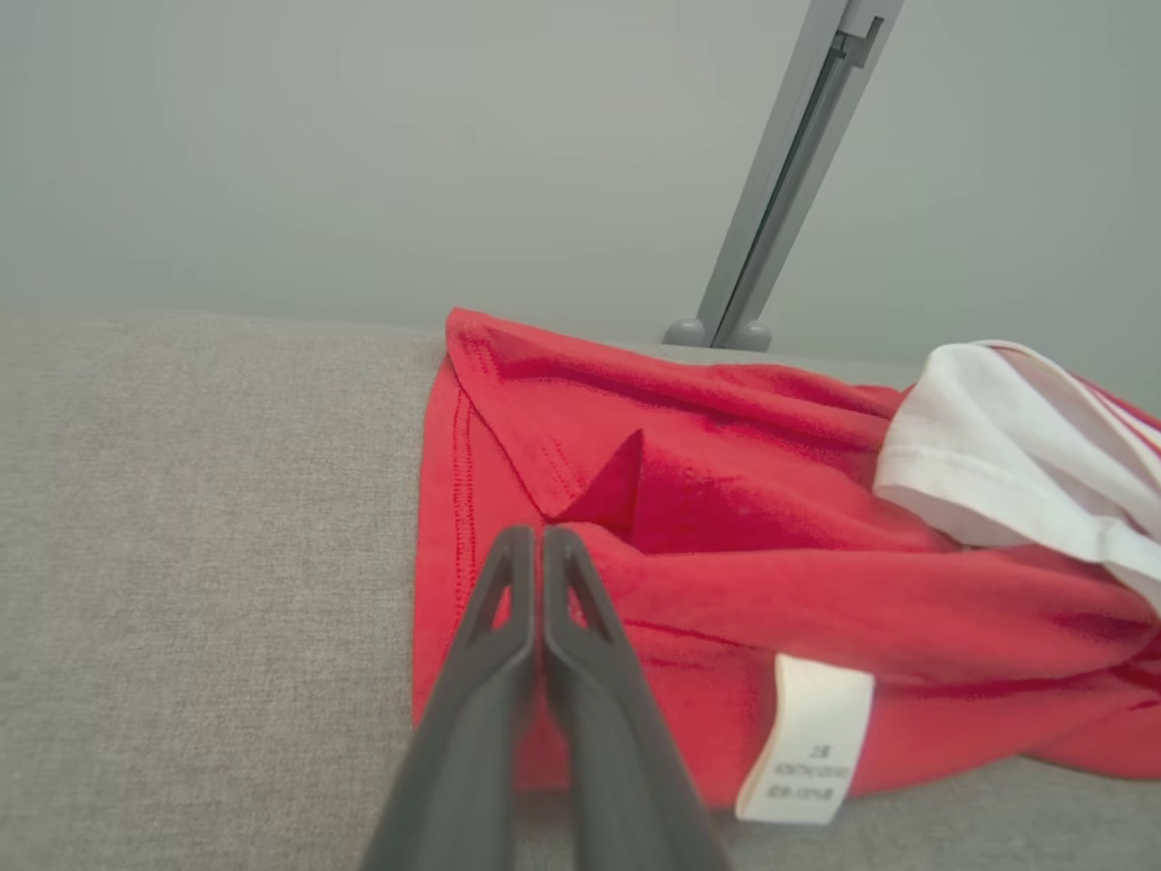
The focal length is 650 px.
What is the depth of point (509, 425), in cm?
23.6
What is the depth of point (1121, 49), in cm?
48.2
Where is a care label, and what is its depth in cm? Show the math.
Pixel: (795, 786)
Opposite edges: (785, 823), (828, 665)
Span in pixels = √((828 − 785)² + (823 − 665)²) = 164 px
True span ≈ 3.1 cm
Distance from the camera = focal length × true span ÷ span in pixels = 650 × 3.1 ÷ 164 = 12.3 cm
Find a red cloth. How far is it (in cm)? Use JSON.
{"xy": [668, 508], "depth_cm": 16.8}
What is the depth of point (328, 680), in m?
0.156
